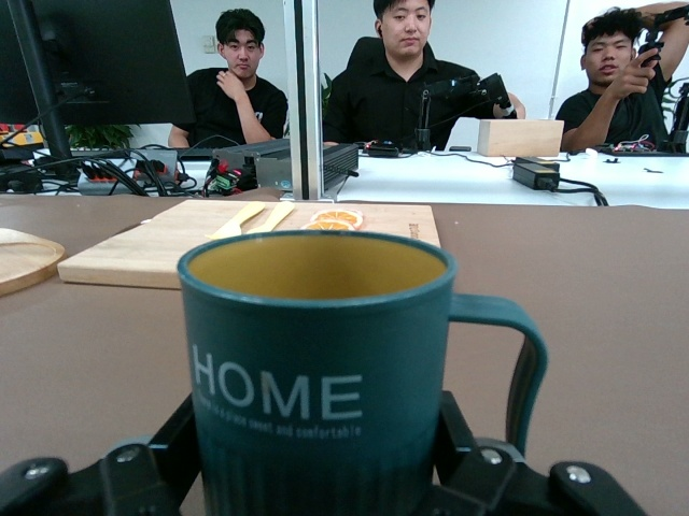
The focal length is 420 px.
Give the pixel coordinates of the monitor. Format: JSON
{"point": [97, 59]}
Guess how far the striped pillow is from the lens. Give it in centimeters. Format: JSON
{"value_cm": null}
Find the distance between point (451, 212) and the camera. Give it in centimeters. Format: JSON
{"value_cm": 56.3}
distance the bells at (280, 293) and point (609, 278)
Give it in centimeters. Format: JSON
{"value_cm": null}
Taking depth into account, what's the distance between point (96, 454) and point (594, 377), in centimeters? Format: JSON
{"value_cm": 25.5}
